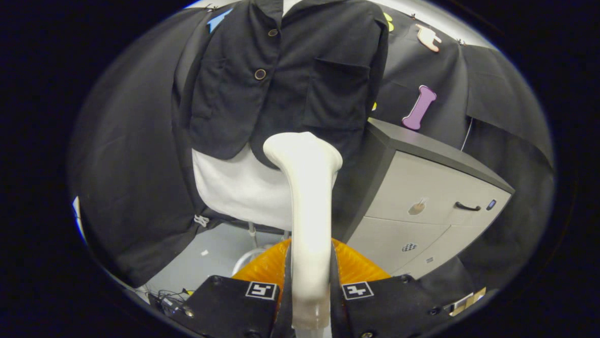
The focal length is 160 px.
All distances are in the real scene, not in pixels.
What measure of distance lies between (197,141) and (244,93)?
6.12 inches

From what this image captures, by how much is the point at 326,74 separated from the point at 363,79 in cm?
6.5

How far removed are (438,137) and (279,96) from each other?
3.094ft

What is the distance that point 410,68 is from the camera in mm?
526

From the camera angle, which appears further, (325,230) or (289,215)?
(289,215)

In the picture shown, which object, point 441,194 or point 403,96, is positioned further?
point 403,96

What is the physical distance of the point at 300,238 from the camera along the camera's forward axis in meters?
0.109

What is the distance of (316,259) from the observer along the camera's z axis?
0.097 m

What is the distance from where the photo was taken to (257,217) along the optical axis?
1.151ft

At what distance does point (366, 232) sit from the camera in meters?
0.299

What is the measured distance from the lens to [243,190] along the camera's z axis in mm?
324

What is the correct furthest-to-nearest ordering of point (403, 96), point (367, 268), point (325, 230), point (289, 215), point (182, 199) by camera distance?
point (182, 199) > point (403, 96) > point (289, 215) > point (325, 230) > point (367, 268)

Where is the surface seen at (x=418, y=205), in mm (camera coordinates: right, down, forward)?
(223, 78, 243)

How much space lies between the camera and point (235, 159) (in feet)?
1.004

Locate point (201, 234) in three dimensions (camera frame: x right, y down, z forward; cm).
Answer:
(-84.3, 60.9, 108.9)

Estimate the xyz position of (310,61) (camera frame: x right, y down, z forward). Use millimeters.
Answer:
(14, -215, 226)

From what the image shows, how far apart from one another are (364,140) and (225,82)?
30.5cm

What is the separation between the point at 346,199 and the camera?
0.339 m

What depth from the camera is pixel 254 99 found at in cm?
25.8

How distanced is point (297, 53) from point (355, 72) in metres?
0.111

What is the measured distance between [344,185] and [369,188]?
0.107m

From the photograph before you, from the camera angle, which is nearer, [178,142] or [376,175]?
[376,175]

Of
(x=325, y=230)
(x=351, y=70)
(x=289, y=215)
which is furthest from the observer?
(x=289, y=215)
